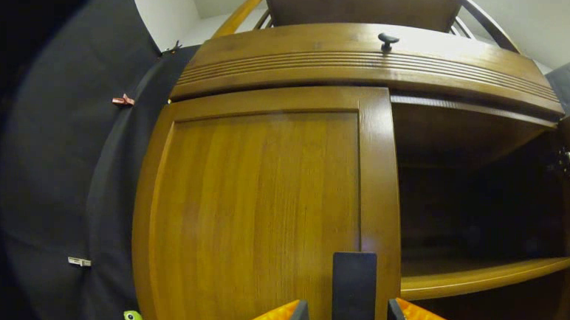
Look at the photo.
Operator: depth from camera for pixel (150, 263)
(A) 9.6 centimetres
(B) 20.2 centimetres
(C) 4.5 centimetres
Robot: B
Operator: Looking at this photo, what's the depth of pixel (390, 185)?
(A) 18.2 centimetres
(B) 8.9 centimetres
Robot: A
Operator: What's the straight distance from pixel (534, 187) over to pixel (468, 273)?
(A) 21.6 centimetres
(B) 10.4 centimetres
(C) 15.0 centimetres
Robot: A
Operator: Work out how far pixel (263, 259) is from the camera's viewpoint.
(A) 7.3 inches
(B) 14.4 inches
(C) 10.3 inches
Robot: A
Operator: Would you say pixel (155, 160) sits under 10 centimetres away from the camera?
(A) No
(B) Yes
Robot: A
